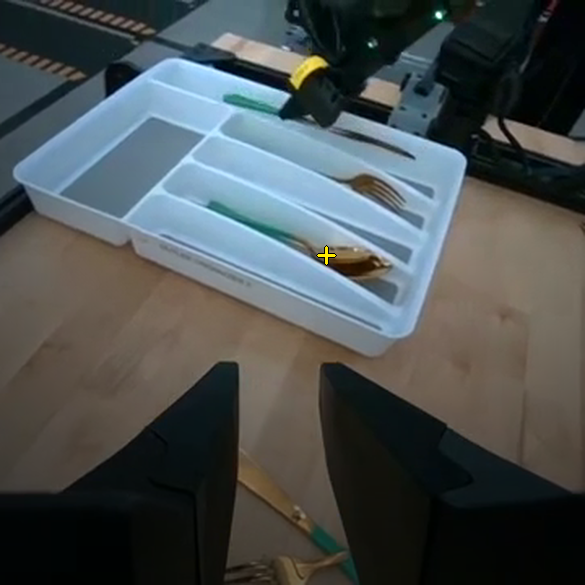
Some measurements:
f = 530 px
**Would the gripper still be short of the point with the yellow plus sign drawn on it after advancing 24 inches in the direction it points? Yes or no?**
No

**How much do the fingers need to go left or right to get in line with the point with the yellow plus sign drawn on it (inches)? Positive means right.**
2.8

